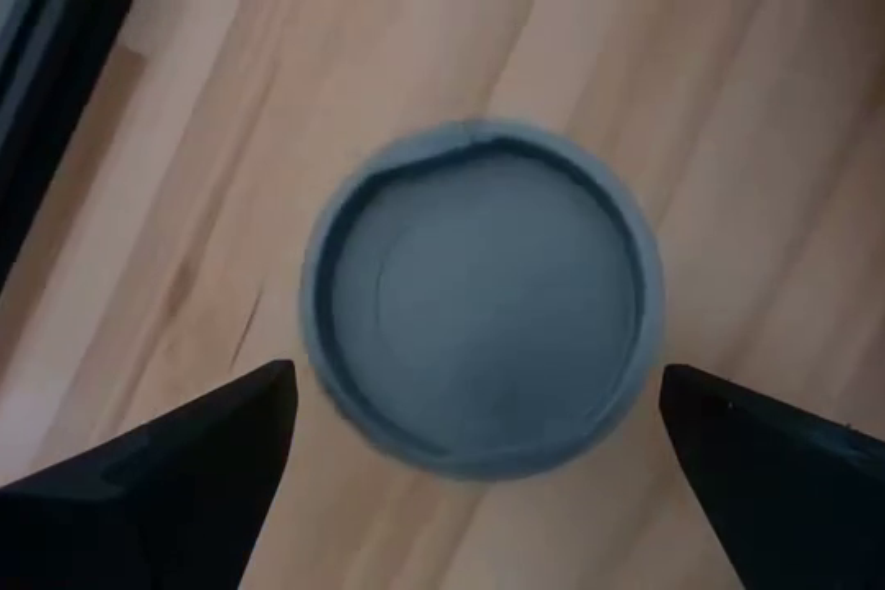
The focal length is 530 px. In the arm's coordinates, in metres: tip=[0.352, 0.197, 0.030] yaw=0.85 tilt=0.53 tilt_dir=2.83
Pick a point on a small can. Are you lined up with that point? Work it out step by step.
Small can: pixel (479, 295)
Where the gripper would land: (492, 393)
Gap right in the image ~ 0.000 m
Gap up in the image ~ 0.018 m
Image right, in the arm's axes = (cos(yaw), sin(yaw)) = (cos(0.85), sin(0.85)) = (0.660, 0.751)
Image up, in the arm's axes = (-sin(yaw), cos(yaw)) = (-0.751, 0.660)
Move = gap right * image right + gap up * image up = 0.000 * (0.660, 0.751) + 0.018 * (-0.751, 0.660) = (-0.014, 0.012) m
New position = tip + move = (0.352, 0.197) + (-0.014, 0.012) = (0.338, 0.209) m
Length of the move = sqrt((-0.014)**2 + 0.012**2) = 0.018 m
Lined up (within 0.02 m)? 0.018 < 0.02, so yes
